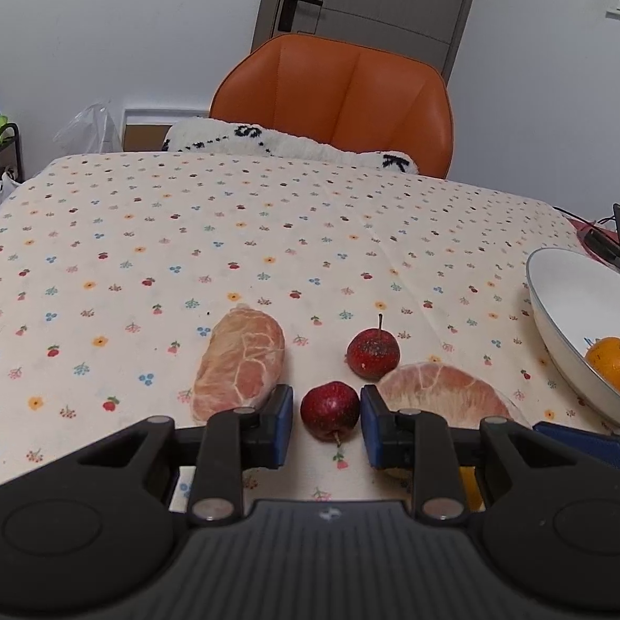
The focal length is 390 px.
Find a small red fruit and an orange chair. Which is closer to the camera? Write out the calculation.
Small red fruit: pixel (330, 411), depth ≈ 15.1 cm
Orange chair: pixel (338, 96), depth ≈ 72.3 cm
Compare the depths: 15.1 < 72.3
Closer to the camera: small red fruit
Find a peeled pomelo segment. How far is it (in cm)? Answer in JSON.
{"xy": [240, 366], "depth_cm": 15.7}
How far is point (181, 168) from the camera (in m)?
0.357
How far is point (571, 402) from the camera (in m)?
0.209
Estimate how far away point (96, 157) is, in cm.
35.2
